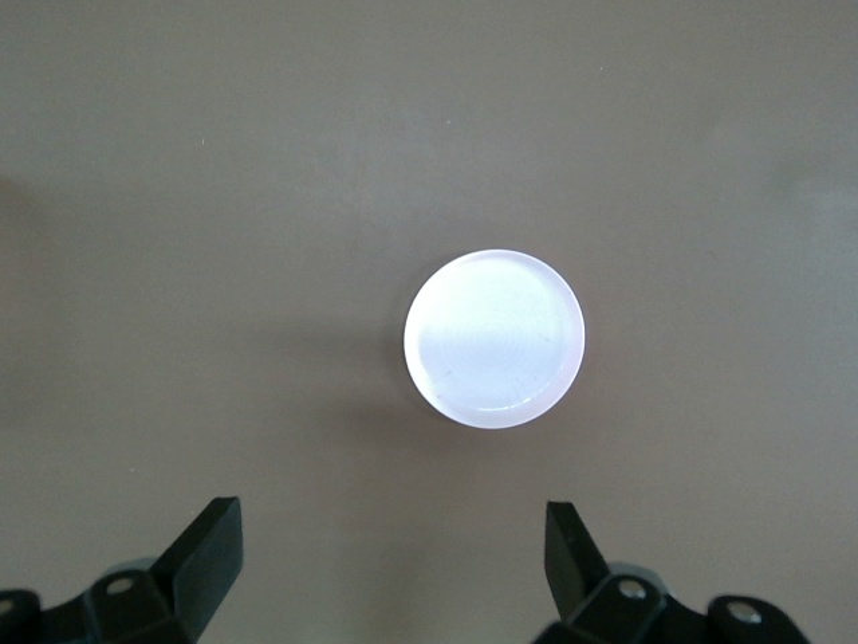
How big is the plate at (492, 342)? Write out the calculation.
True size ~ 18.5 cm
Edge pixels: (404, 339), (583, 339)
Size in pixels = 583 - 404 = 179 px
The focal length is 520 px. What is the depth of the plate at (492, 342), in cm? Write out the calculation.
Depth = focal length * true size / size in pixels = 520 * 18.5 / 179 = 53.7 cm
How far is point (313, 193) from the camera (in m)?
0.517
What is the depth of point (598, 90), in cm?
51.4
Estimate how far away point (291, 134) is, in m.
0.508
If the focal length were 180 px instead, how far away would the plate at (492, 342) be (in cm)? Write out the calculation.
Depth = focal length * true size / size in pixels = 180 * 18.5 / 179 = 18.6 cm
